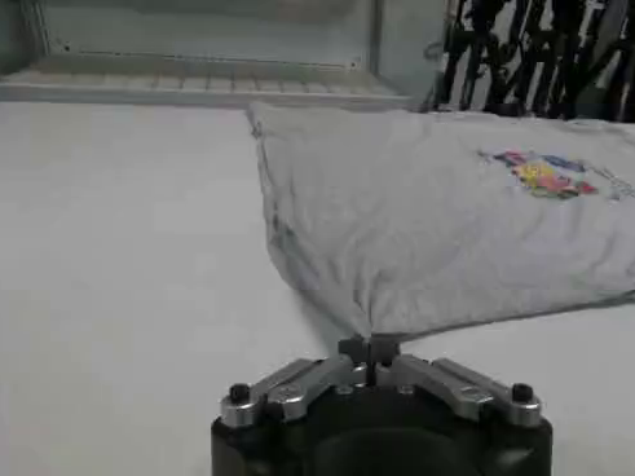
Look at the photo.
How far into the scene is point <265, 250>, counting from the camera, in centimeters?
31.1 cm.

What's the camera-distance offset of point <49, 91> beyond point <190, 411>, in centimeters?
71.5 cm.

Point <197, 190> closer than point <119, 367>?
No.

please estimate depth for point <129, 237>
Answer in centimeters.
31.5 cm.

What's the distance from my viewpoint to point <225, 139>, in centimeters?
51.2 cm.

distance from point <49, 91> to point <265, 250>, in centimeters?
84.9 cm.

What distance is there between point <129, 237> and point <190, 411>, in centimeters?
16.3 cm.

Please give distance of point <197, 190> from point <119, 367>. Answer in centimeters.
20.5 cm.

